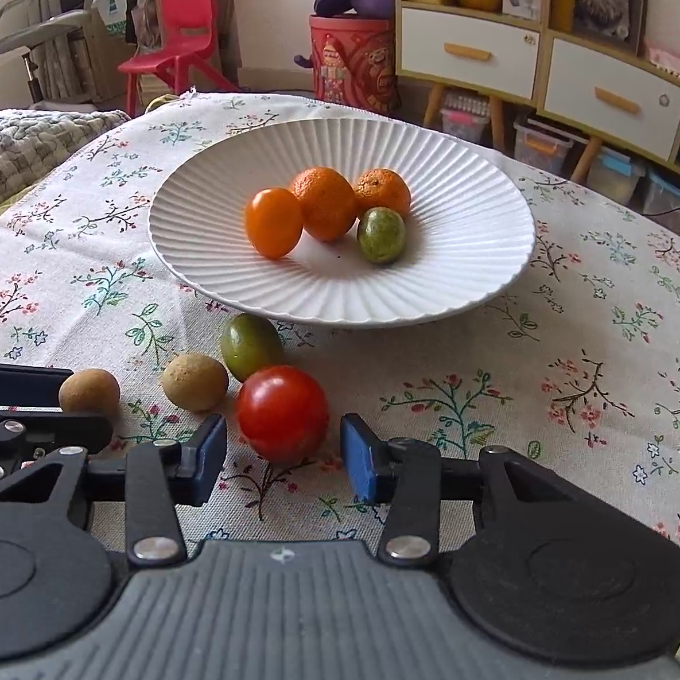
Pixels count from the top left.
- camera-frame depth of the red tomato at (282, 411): 0.15m
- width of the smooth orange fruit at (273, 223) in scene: 0.03m
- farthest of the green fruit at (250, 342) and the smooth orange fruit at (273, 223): the smooth orange fruit
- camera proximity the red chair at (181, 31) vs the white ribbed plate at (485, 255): the white ribbed plate
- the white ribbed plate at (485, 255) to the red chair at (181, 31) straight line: 1.50m
